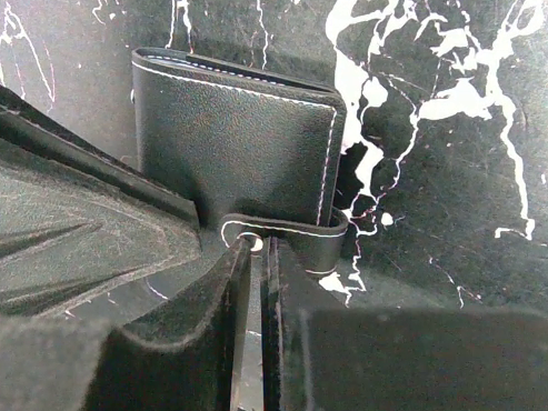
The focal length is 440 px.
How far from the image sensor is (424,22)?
0.383 feet

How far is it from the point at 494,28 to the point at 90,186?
0.119 m

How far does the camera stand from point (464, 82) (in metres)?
0.119

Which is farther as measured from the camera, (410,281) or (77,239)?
(410,281)

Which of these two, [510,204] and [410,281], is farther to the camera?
[410,281]

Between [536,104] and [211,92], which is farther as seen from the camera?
[211,92]

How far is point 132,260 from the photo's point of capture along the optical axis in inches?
5.63

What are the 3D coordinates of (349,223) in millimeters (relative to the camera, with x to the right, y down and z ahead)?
(27, 6, 156)

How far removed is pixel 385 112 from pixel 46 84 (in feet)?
0.484

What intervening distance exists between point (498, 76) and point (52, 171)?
125 millimetres

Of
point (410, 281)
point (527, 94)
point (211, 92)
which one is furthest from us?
point (410, 281)

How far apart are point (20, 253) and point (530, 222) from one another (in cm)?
14.9

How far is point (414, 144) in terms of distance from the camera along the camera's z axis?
133 millimetres

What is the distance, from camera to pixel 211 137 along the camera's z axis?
0.472 feet

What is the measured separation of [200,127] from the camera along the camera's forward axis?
144mm

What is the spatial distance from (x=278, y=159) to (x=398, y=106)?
1.59 inches

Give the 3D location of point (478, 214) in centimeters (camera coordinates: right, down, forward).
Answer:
(6.4, 0.3, 13.4)

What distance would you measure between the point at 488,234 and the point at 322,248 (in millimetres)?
53

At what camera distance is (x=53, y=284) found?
139mm

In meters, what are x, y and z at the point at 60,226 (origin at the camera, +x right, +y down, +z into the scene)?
(-0.063, 0.006, 0.129)

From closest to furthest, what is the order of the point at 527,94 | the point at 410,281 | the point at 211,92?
the point at 527,94, the point at 211,92, the point at 410,281

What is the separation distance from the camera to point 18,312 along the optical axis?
0.442ft

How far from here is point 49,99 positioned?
0.193 meters
